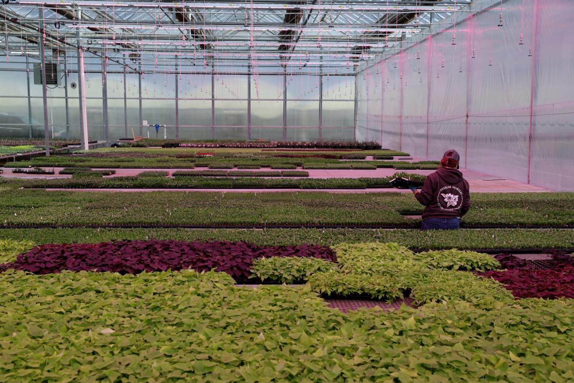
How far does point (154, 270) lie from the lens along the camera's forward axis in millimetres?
6534

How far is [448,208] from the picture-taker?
363 inches

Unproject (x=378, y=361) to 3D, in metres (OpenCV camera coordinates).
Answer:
(0.69, 1.27, 3.79)

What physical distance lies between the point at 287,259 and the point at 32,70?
43775 millimetres

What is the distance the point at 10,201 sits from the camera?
475 inches

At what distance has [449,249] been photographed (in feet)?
25.9

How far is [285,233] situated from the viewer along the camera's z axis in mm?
8922

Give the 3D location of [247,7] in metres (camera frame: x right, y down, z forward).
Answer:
(-1.91, -8.86, 24.44)

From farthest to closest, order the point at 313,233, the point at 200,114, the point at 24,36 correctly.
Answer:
1. the point at 200,114
2. the point at 24,36
3. the point at 313,233

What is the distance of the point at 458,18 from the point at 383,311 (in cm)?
2443

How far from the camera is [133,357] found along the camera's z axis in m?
3.71

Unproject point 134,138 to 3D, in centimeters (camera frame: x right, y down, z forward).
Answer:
(-1217, -419, 4043)

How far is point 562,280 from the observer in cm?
628

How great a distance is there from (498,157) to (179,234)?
16587mm

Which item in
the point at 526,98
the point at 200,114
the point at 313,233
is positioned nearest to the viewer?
the point at 313,233

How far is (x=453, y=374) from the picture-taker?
3.58 m

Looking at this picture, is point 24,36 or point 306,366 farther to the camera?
point 24,36

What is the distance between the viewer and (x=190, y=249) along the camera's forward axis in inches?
290

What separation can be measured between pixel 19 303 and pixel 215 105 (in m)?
42.4

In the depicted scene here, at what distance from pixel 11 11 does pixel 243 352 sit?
113 ft

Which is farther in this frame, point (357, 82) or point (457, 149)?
point (357, 82)

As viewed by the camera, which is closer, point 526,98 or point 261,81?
point 526,98

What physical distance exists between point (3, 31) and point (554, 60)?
3631 centimetres
